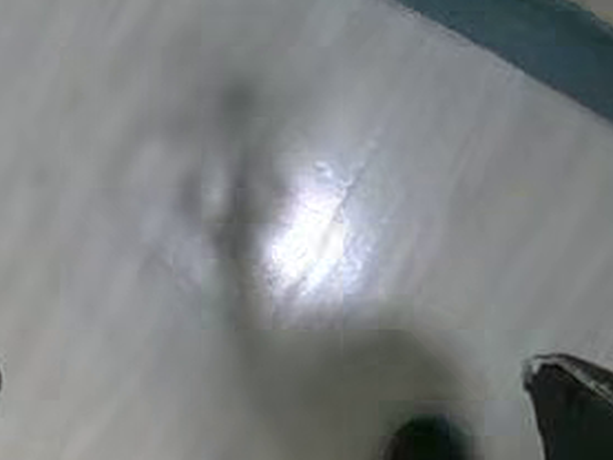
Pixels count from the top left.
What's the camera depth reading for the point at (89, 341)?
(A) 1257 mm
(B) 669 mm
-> (B) 669 mm
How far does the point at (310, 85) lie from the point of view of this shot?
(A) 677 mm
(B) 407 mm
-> (A) 677 mm
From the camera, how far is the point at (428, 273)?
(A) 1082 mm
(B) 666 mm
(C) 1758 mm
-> (B) 666 mm
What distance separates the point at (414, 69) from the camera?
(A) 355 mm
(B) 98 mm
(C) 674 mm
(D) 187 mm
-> (C) 674 mm
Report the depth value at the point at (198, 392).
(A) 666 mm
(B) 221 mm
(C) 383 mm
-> (A) 666 mm
